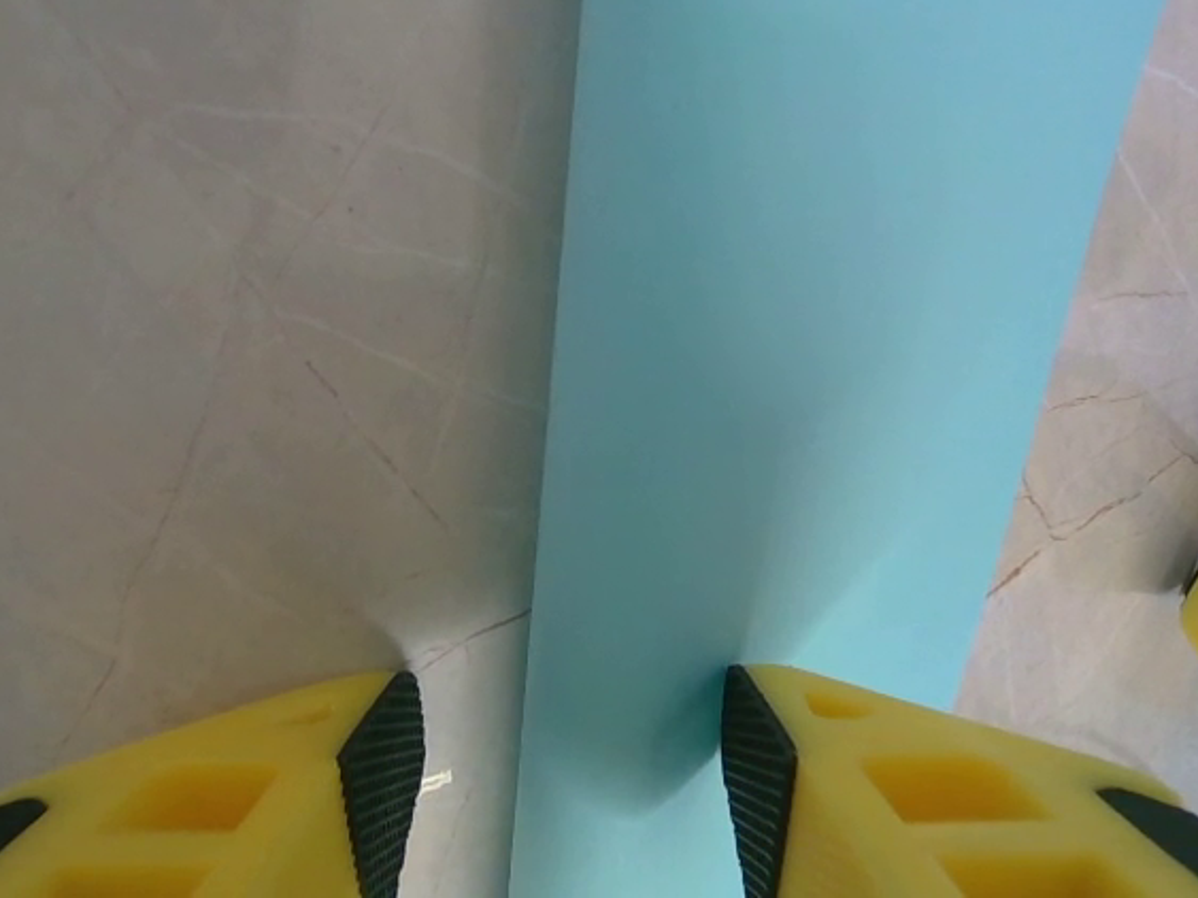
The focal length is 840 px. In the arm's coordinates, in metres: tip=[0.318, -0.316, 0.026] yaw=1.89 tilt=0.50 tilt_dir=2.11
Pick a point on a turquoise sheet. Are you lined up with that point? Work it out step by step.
Turquoise sheet: at (856, 88)
Spot straight below the gripper: (542, 678)
Gap right in the picture ~ 0.037 m
Gap up in the picture ~ 0.064 m
Picture right, in the arm's axes = (cos(yaw), sin(yaw)) = (cos(1.89), sin(1.89)) = (-0.314, 0.949)
Picture up, in the arm's axes = (-sin(yaw), cos(yaw)) = (-0.949, -0.314)
Move = gap right * picture right + gap up * picture up = 0.037 * (-0.314, 0.949) + 0.064 * (-0.949, -0.314) = (-0.072, 0.015) m
New position = tip + move = (0.318, -0.316) + (-0.072, 0.015) = (0.246, -0.301) m
Length of the move = sqrt((-0.072)**2 + 0.015**2) = 0.074 m
Lined up (within 0.02 m)? 0.074 >= 0.02, so no
